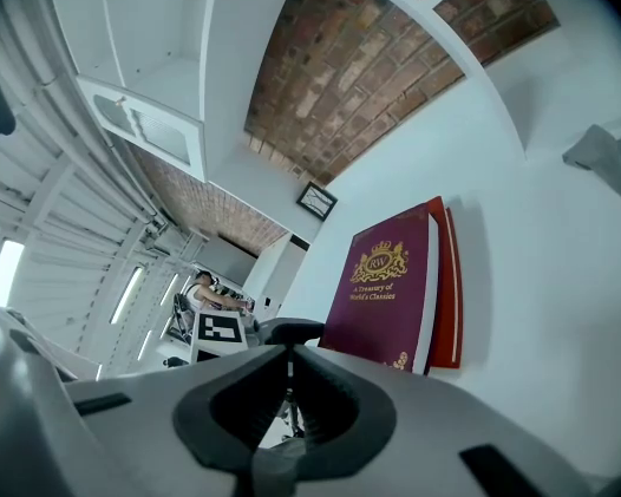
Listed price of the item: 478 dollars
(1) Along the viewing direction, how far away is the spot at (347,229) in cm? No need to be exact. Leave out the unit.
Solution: 57
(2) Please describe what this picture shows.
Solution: The picture shows a wide-angle view from a gripper facing a maroon book and a red book on a white surface, with brick walls and a large room with a person in the background.
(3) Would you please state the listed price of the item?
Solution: The listed price of the item is 478 dollars.
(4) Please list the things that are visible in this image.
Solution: Visible are a maroon book, a red book, a black gripper, a white cabinet door, a small dark-framed item, brick walls, a person and ceiling lights.
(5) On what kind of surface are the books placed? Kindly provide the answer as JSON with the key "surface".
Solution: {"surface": "plain white surface"}
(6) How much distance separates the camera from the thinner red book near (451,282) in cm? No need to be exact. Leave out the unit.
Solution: 19
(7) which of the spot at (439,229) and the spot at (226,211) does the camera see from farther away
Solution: spot at (226,211)
